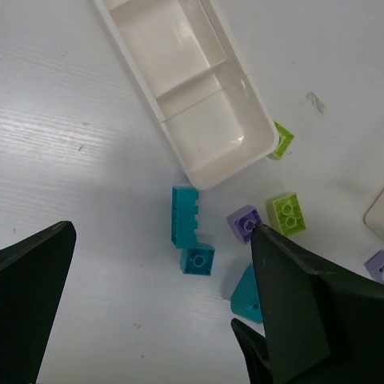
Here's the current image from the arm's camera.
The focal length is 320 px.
Prompt: Along the approach direction, how far must the gripper still advance to reach the larger tray at (222,132)? I need it in cm. Digits only.
Response: 20

Prompt: Does the end effector have to travel left to line up with the larger tray at (222,132)? Reply YES or NO.
Response: NO

